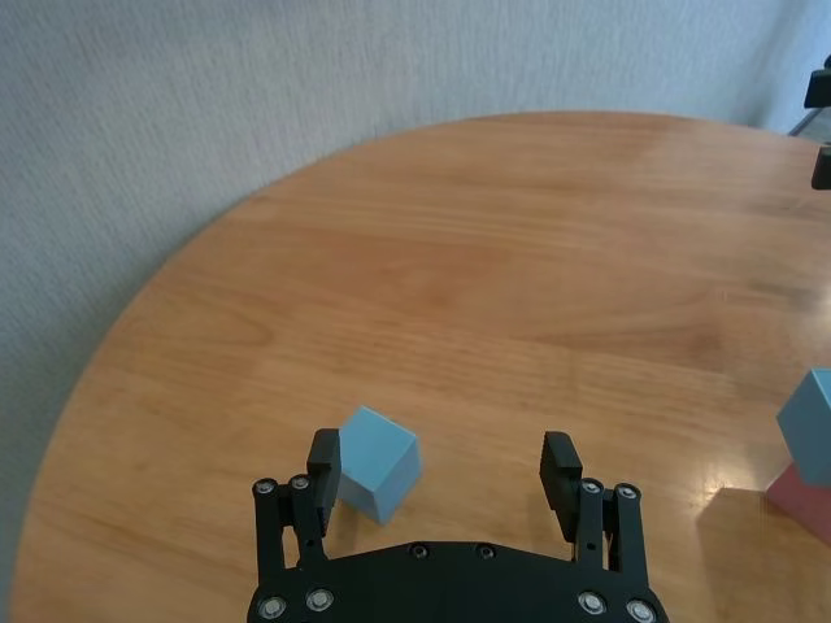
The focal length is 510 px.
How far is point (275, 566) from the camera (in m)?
0.120
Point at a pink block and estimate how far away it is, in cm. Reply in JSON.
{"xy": [806, 502], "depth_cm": 19.3}
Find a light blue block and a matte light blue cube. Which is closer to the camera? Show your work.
Light blue block: at (803, 418), depth ≈ 18.3 cm
Matte light blue cube: at (379, 451), depth ≈ 20.4 cm
Compare the depths: 18.3 < 20.4
Closer: light blue block
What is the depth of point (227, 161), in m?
0.393
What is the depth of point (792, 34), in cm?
129.2
